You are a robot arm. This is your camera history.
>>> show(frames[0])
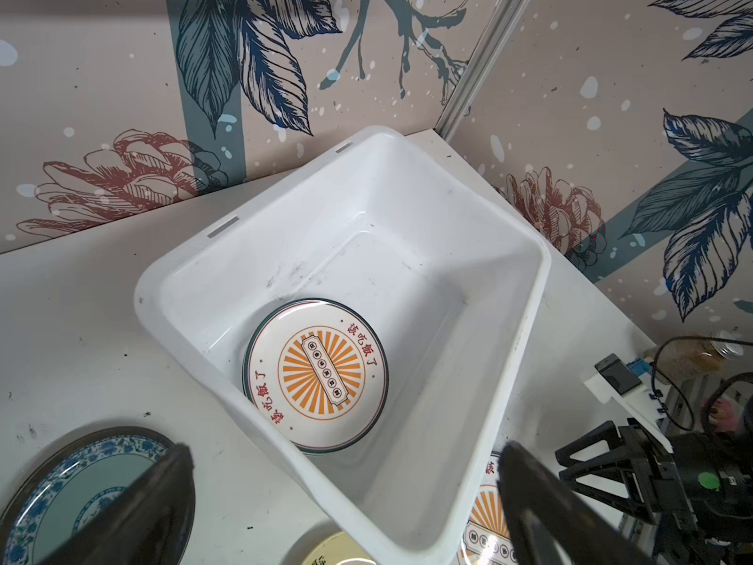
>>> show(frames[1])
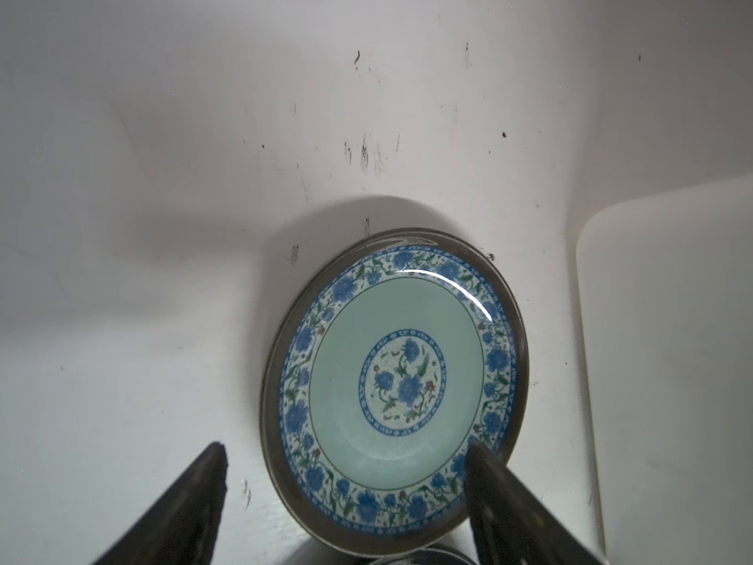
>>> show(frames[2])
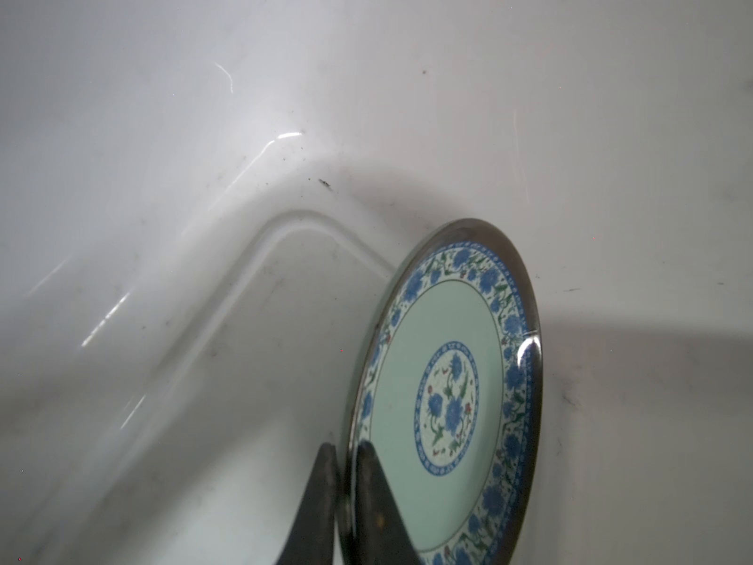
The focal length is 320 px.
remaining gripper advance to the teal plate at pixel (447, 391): 5.2 cm
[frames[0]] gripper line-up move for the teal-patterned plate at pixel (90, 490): 23.6 cm left and 21.3 cm down
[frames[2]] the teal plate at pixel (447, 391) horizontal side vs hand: right
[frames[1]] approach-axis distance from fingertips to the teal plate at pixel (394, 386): 6.6 cm
